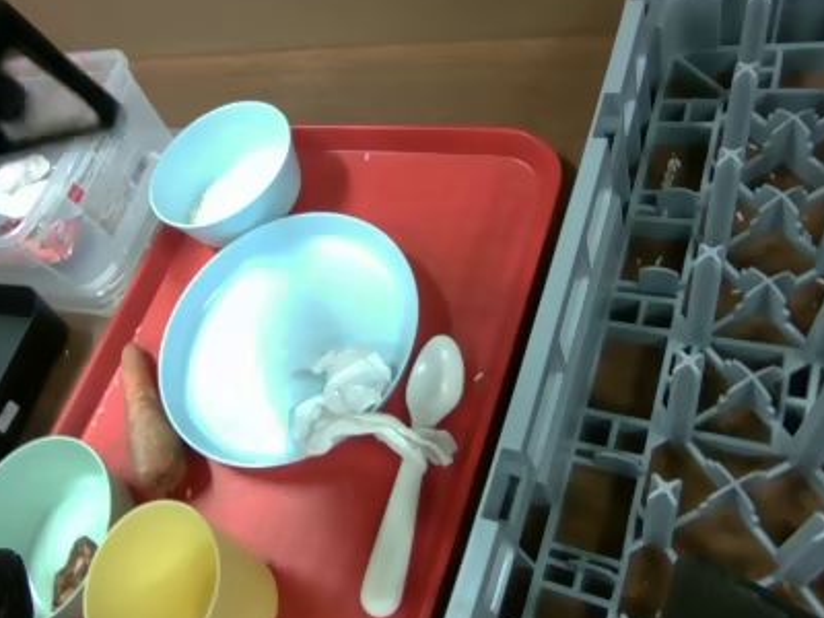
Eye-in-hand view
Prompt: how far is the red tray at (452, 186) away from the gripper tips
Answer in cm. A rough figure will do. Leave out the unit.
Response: 40

